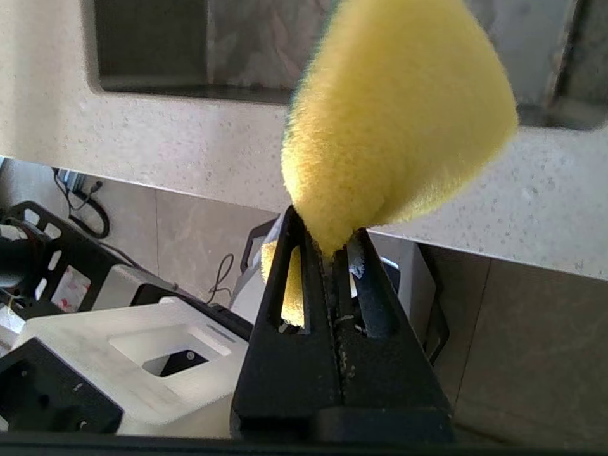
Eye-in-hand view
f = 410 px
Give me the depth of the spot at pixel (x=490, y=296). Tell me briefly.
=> Looks like 1.23 m.
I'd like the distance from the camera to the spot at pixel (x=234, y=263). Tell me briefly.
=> 1.59 m.
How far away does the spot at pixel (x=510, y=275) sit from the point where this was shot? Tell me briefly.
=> The spot at pixel (x=510, y=275) sits about 1.20 m away.
